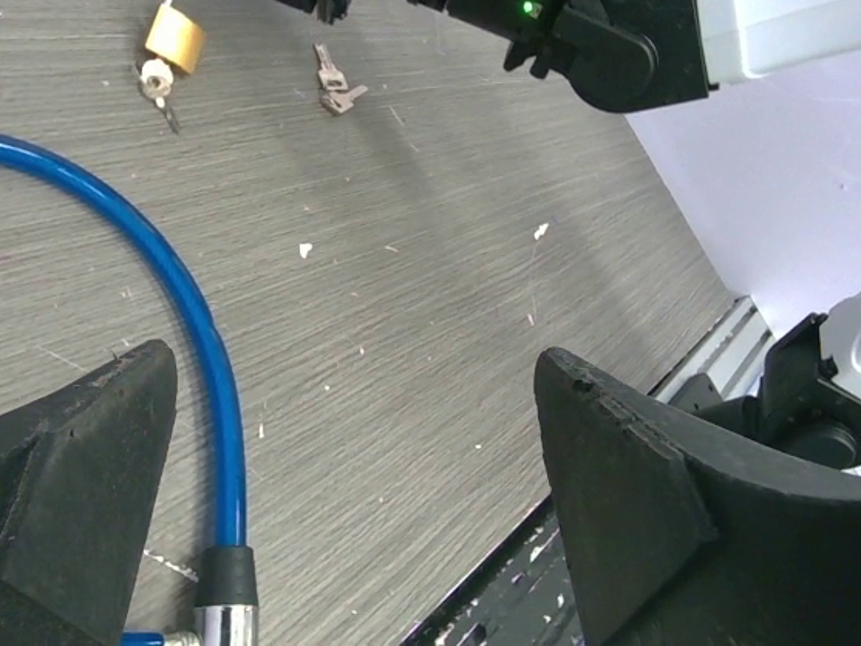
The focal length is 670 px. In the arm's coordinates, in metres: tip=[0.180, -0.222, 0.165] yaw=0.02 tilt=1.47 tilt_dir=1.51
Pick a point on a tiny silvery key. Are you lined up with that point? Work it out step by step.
Tiny silvery key: pixel (333, 79)
Spot straight below the gripper: (117, 503)
Gap right in the image ≈ 0.082 m
Gap up in the image ≈ 0.279 m
Image right, in the arm's axes = (cos(yaw), sin(yaw)) = (cos(0.02), sin(0.02)) = (1.000, 0.020)
Image up, in the arm's axes = (-sin(yaw), cos(yaw)) = (-0.020, 1.000)
Move = gap right × image right + gap up × image up = 0.082 × (1.000, 0.020) + 0.279 × (-0.020, 1.000) = (0.076, 0.281) m
Target = tip + move = (0.180, -0.222) + (0.076, 0.281) = (0.256, 0.059) m
Length of the move = √(0.076² + 0.281²) = 0.291 m
Lined up (within 0.02 m)? 0.291 ≥ 0.02, so no
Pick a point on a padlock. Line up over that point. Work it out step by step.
Padlock: pixel (175, 40)
Spot straight below the gripper: (117, 503)
Gap right in the image ≈ -0.023 m (measured in the arm's xy plane; from this camera angle, the point appears right of the landing spot)
Gap up in the image ≈ 0.229 m
Image right, in the arm's axes = (cos(yaw), sin(yaw)) = (cos(0.02), sin(0.02)) = (1.000, 0.020)
Image up, in the arm's axes = (-sin(yaw), cos(yaw)) = (-0.020, 1.000)
Move = gap right × image right + gap up × image up = -0.023 × (1.000, 0.020) + 0.229 × (-0.020, 1.000) = (-0.028, 0.229) m
Target = tip + move = (0.180, -0.222) + (-0.028, 0.229) = (0.152, 0.007) m
Length of the move = √((-0.028)² + 0.229²) = 0.231 m
Lined up before the move (within 0.02 m)? 0.231 ≥ 0.02, so no
